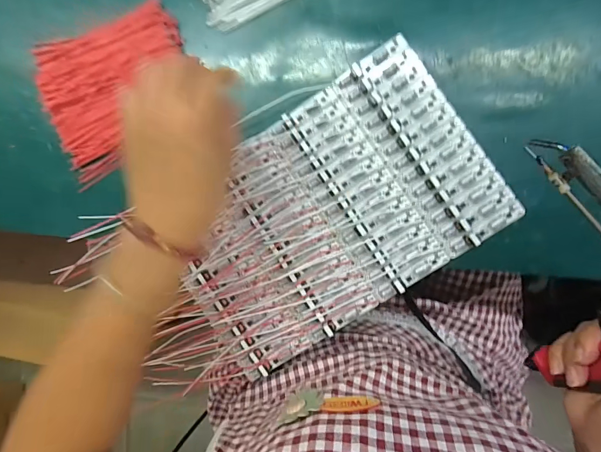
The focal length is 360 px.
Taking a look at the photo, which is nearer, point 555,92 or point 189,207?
point 189,207

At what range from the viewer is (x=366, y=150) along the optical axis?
0.33 m

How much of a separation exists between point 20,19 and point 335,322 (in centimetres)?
44.4

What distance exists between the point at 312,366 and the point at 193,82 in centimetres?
26.7

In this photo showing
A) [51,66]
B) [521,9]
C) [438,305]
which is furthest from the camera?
[438,305]

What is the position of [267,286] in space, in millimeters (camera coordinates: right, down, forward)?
(-32, 59, 350)

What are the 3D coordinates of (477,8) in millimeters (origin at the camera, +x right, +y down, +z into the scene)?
(154, -189, 314)

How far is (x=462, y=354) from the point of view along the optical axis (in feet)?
1.34

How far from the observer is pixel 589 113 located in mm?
311

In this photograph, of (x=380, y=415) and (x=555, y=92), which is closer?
(x=380, y=415)

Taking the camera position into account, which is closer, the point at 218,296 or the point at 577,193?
the point at 577,193

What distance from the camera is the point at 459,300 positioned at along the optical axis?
43.0cm

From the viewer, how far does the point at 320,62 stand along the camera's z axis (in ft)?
1.10

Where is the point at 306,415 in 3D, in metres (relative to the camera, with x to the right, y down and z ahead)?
(0.004, 0.124, 0.236)

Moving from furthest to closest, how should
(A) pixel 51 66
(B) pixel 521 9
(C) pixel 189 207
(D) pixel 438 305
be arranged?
(D) pixel 438 305
(A) pixel 51 66
(B) pixel 521 9
(C) pixel 189 207

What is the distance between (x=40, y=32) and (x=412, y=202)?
1.353 ft

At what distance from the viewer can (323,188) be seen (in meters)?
0.33

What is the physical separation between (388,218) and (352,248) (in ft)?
0.14

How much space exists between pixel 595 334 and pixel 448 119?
0.20 meters

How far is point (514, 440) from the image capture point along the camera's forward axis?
0.725 feet

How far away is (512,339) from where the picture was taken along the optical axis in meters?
0.44

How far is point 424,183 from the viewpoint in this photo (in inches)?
12.79

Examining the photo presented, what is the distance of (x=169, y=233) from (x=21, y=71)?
301 mm
